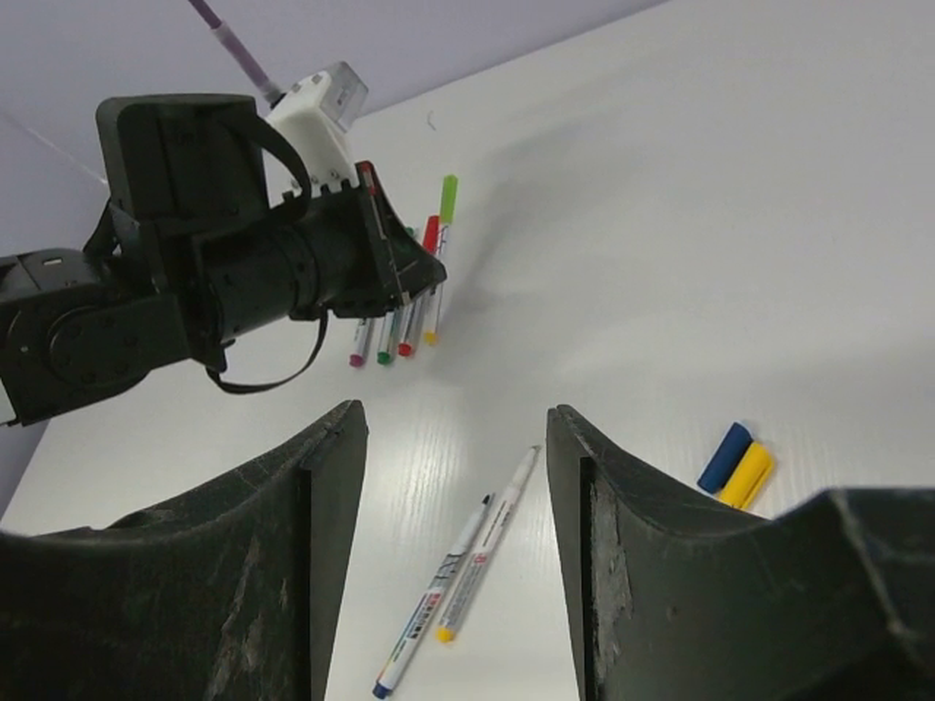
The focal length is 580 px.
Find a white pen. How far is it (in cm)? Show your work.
Pixel: (456, 609)
Opposite edges: (441, 641), (532, 447)
Span in pixels = sqrt((532 - 441)**2 + (641 - 447)**2) = 214 px
Physical span ~ 12.8 cm
Depth = focal length * physical span / span in pixels = 580 * 12.8 / 214 = 34.7 cm
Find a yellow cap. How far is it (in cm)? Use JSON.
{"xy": [754, 468], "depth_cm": 30.7}
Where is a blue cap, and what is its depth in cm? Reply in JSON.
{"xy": [738, 438], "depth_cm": 31.8}
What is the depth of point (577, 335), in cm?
40.7
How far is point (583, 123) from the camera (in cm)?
51.4
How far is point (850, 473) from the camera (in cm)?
29.3
